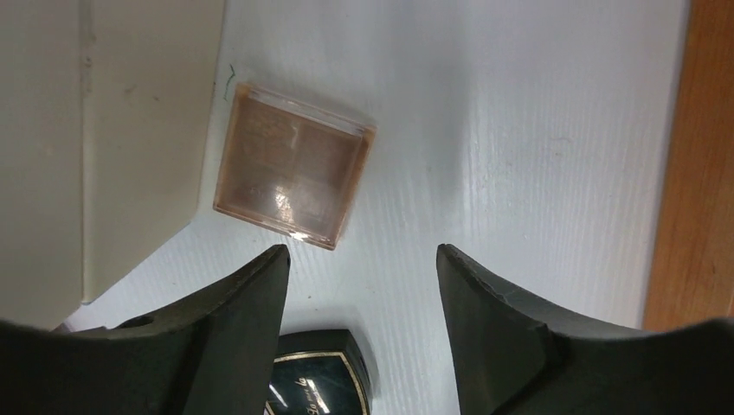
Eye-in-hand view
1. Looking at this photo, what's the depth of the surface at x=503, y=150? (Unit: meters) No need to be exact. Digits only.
0.18
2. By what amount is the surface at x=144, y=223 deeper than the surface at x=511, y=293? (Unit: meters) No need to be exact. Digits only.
0.06
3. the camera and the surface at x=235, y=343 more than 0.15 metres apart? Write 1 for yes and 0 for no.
0
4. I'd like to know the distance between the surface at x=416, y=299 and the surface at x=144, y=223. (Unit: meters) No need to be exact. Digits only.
0.14
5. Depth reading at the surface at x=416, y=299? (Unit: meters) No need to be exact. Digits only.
0.22
